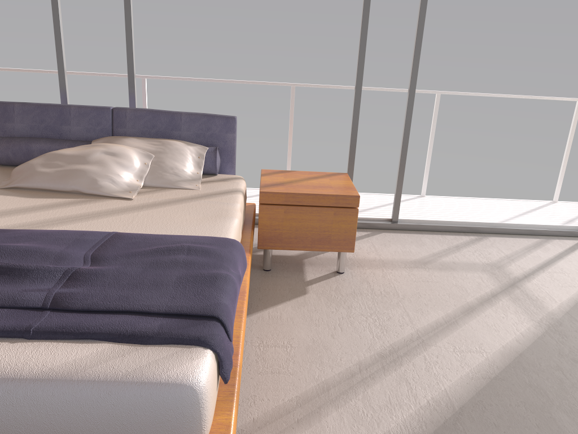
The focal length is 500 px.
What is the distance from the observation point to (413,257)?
12.1 ft

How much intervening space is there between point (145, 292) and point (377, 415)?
1094mm

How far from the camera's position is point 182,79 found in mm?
4465

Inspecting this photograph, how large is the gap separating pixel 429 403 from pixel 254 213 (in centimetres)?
178

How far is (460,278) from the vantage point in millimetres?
3384

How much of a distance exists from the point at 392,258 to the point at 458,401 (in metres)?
1.52

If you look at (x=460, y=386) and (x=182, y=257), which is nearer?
(x=182, y=257)

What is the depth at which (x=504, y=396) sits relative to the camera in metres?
2.25

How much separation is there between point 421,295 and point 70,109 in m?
2.61

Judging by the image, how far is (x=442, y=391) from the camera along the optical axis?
2256 millimetres

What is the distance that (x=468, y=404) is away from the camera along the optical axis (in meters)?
2.19

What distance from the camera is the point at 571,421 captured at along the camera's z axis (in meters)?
2.12

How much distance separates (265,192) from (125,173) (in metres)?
0.83

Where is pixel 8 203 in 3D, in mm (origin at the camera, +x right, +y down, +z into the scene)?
(-1473, -73, 2626)

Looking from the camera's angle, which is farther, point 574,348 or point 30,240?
point 574,348

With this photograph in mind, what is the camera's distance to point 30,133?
3383 millimetres

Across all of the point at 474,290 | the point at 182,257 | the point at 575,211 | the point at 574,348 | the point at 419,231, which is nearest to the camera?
the point at 182,257

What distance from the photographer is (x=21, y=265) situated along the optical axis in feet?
5.91

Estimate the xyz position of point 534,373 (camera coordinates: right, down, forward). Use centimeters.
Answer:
(119, 76, 242)

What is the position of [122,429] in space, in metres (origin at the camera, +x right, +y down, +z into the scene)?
(-0.46, 0.59, 1.39)

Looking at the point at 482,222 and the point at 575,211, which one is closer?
the point at 482,222

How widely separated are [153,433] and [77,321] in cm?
43

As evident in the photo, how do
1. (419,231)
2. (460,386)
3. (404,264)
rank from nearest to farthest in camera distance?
(460,386) → (404,264) → (419,231)
